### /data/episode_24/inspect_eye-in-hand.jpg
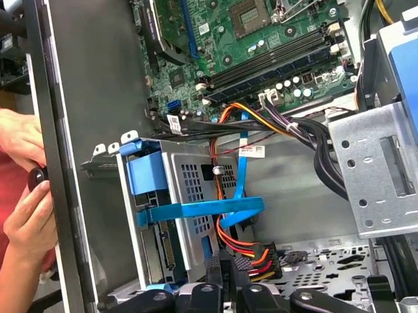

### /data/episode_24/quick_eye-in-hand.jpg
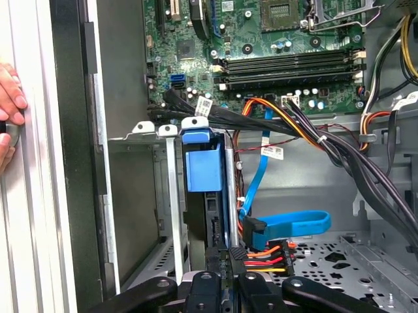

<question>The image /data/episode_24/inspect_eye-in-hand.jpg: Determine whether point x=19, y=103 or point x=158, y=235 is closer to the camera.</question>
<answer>point x=158, y=235</answer>
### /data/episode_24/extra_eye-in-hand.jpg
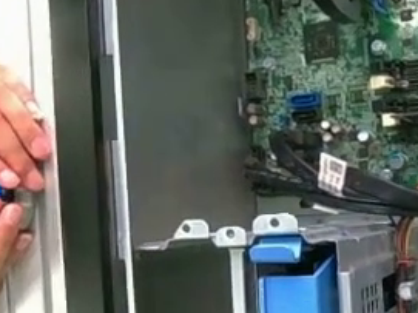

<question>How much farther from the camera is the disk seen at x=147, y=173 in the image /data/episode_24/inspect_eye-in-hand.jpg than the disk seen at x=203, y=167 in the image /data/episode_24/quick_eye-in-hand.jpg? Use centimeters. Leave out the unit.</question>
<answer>4.3</answer>
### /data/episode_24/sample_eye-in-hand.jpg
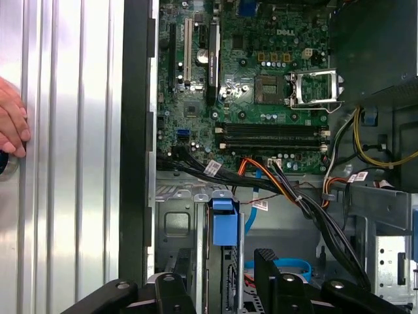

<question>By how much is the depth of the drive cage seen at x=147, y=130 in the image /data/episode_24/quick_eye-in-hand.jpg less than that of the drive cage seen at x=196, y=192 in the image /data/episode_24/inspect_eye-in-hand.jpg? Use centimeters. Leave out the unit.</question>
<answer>7.3</answer>
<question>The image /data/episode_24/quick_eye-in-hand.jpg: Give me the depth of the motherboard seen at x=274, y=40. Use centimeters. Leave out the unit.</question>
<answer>29.2</answer>
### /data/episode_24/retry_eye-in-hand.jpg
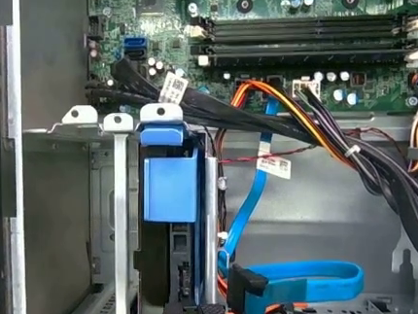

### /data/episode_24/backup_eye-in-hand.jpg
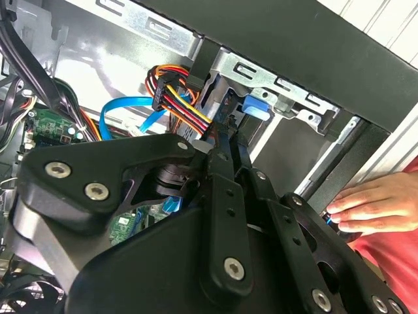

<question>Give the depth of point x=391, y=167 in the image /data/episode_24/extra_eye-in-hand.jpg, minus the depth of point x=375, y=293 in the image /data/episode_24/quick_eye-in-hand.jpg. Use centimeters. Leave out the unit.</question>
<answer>13.2</answer>
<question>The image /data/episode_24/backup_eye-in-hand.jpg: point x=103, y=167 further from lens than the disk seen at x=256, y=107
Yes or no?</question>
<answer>no</answer>
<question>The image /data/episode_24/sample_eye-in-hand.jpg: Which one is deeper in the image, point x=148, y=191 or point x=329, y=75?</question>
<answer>point x=329, y=75</answer>
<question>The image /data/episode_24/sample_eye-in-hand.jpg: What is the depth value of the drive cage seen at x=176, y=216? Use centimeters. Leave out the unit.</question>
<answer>37.1</answer>
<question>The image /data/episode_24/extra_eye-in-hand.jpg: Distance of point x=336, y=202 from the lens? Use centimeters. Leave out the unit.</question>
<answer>28.4</answer>
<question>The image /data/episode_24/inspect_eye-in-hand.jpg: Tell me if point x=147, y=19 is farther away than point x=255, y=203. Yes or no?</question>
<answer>yes</answer>
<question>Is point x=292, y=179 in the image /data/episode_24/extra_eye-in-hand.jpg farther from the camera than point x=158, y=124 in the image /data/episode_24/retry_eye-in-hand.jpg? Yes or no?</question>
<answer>yes</answer>
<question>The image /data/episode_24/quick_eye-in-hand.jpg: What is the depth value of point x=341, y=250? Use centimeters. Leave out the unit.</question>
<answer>27.9</answer>
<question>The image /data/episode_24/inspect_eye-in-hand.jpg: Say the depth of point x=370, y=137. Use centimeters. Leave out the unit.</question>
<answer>13.9</answer>
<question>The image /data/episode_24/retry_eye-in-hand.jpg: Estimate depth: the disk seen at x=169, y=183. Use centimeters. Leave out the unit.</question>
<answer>15.6</answer>
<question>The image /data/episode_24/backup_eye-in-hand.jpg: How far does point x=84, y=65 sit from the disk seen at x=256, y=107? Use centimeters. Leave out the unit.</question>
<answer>21.6</answer>
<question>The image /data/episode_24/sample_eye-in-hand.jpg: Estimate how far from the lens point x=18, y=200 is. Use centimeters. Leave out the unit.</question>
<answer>36.7</answer>
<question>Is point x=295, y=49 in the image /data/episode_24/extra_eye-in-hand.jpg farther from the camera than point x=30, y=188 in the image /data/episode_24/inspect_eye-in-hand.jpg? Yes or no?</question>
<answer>no</answer>
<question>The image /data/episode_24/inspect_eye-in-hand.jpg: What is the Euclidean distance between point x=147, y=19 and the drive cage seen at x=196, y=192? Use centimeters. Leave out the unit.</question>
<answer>19.9</answer>
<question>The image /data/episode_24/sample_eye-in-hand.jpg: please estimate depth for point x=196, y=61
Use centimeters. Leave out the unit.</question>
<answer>35.7</answer>
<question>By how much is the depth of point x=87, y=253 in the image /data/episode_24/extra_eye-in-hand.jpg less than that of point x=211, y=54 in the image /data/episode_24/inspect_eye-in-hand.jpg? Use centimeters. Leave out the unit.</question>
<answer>11.6</answer>
